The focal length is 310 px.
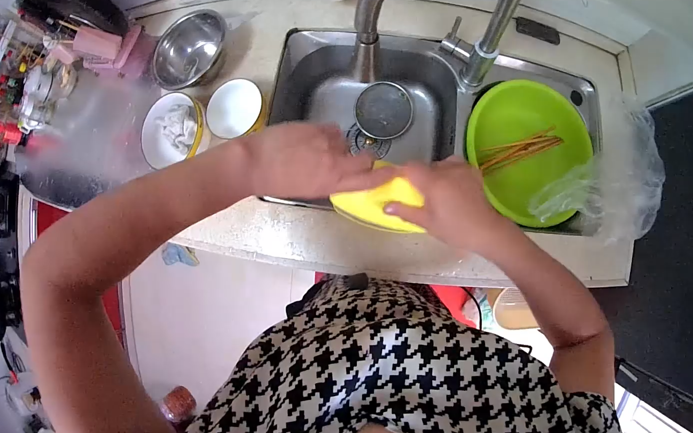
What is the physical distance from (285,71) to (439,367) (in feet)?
1.941

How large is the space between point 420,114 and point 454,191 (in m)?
0.493

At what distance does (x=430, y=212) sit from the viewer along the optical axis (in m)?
0.294

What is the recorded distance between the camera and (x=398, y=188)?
0.312 meters

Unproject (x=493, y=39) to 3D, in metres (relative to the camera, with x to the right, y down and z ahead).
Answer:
(0.230, -0.280, 0.386)

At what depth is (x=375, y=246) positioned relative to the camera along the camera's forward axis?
54.7cm

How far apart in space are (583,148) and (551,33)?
0.278 meters

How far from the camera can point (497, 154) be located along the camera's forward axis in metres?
0.603

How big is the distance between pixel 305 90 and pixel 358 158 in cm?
47.6

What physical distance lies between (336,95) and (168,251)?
45.34 inches

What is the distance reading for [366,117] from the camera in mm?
728

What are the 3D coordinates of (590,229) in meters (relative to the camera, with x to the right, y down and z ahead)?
(0.491, 0.037, 0.479)

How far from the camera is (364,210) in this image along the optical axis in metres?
0.352

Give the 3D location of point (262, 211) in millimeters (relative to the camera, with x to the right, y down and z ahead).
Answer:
(-157, -8, 562)

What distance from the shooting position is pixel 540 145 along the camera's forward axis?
1.944 ft

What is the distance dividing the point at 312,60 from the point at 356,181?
1.462ft

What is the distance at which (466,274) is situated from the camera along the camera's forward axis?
1.729ft

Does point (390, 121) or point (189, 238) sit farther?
point (390, 121)

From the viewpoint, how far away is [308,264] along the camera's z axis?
55.7 centimetres

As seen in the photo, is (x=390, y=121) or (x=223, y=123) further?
(x=390, y=121)
